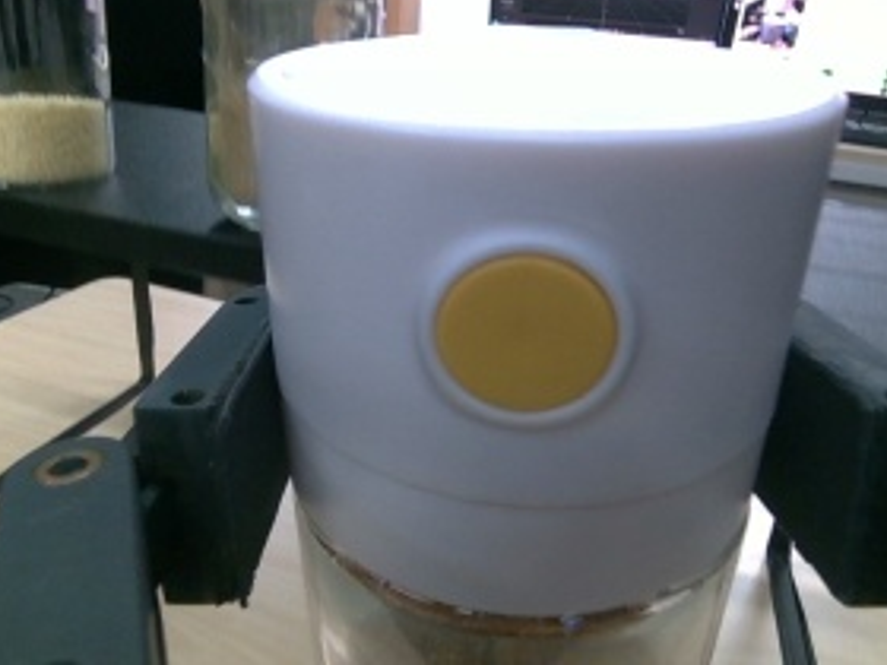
the yellow button at 527,318 - width (cm) ... 1.5
sensor-to-yellow button at 527,318 distance (cm) ... 5.6
